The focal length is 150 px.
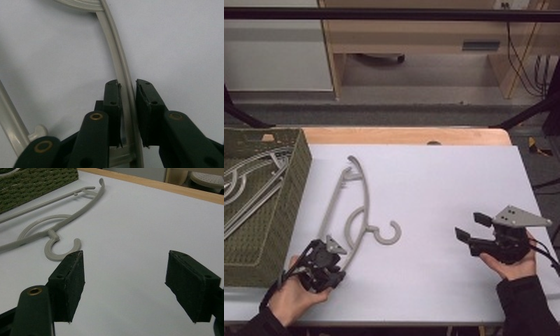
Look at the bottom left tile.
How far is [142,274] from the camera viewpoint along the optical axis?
222 millimetres

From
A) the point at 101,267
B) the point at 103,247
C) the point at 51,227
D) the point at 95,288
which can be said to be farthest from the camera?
the point at 51,227

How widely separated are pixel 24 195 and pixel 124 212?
0.890 ft

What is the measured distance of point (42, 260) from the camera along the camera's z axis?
25.6 cm

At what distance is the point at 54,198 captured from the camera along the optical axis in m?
0.416

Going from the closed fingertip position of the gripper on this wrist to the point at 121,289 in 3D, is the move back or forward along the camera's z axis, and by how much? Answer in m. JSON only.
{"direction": "forward", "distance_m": 0.094}

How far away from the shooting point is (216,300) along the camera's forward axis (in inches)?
2.70

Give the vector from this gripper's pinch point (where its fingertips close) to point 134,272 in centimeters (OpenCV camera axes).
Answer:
(2.3, 2.4, 11.2)

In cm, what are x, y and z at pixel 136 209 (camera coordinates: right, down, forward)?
(5.6, -9.6, 34.5)

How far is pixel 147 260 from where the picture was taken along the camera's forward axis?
23.9 centimetres

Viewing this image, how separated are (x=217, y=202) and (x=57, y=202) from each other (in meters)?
0.405

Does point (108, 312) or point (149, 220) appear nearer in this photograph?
point (108, 312)

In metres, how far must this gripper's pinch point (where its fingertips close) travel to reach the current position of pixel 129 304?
0.100

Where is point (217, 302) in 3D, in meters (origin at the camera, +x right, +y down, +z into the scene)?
(0.048, 0.023, 0.068)

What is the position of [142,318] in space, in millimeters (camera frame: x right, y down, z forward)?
(36, 78, 178)

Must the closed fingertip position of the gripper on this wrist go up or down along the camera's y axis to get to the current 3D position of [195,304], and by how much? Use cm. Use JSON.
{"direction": "down", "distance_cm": 1.9}

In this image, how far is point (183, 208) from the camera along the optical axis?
33.3 centimetres

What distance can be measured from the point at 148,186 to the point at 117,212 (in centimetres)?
17.6

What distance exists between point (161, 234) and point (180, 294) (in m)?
0.205

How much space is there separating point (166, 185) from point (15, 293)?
1.510 ft

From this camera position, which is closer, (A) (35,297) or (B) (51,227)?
(A) (35,297)

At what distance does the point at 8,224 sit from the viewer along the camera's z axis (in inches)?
13.44

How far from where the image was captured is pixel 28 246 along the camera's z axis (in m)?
0.284

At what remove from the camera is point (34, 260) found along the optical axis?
0.257 meters

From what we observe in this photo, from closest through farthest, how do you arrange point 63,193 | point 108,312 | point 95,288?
point 108,312 → point 95,288 → point 63,193

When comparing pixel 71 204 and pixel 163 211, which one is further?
pixel 71 204

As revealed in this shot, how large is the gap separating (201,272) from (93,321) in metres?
0.144
